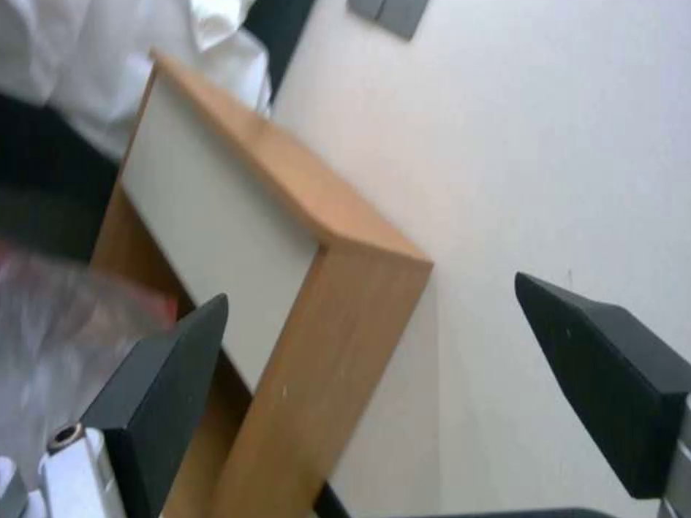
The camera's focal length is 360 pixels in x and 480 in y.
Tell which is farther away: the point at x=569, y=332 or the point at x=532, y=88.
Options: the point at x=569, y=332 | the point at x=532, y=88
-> the point at x=532, y=88
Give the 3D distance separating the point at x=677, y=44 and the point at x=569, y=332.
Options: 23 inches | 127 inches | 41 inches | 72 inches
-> 23 inches
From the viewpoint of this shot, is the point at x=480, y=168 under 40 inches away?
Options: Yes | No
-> Yes
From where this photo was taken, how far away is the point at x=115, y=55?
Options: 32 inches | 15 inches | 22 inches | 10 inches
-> 22 inches
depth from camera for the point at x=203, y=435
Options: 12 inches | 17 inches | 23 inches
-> 23 inches
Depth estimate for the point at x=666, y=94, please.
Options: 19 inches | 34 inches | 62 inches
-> 19 inches
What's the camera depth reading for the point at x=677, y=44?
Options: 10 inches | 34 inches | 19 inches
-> 19 inches
